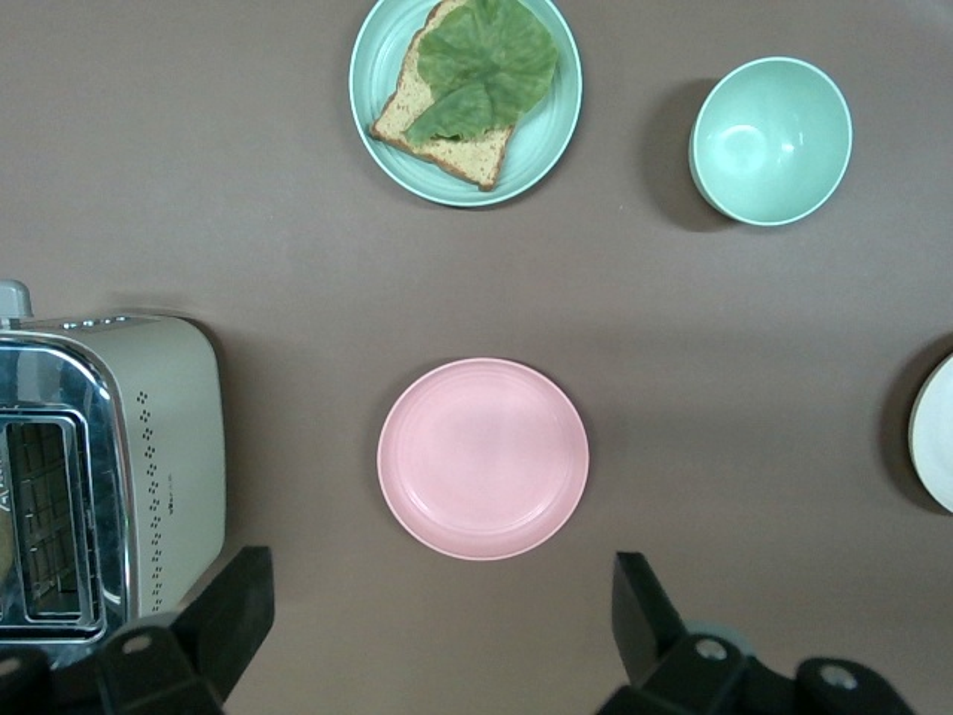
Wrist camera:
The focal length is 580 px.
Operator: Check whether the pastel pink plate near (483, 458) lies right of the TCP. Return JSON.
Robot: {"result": true}
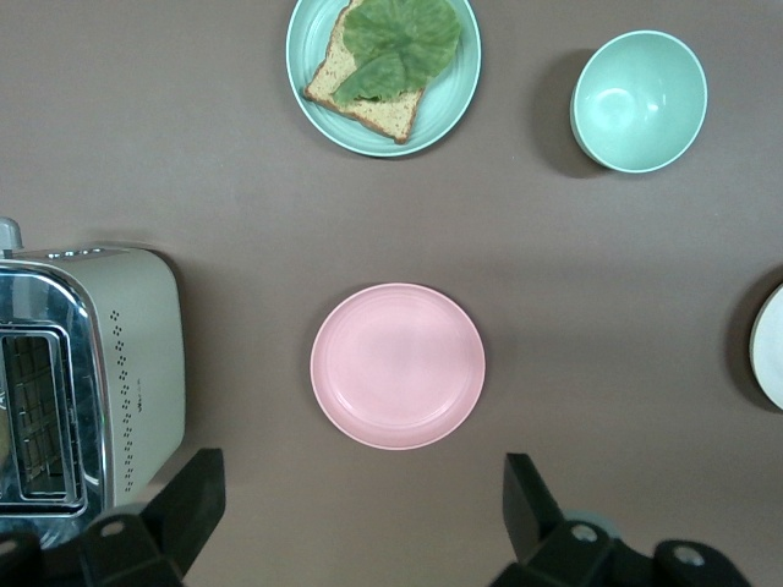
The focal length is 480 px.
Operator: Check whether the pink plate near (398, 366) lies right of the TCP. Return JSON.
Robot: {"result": true}
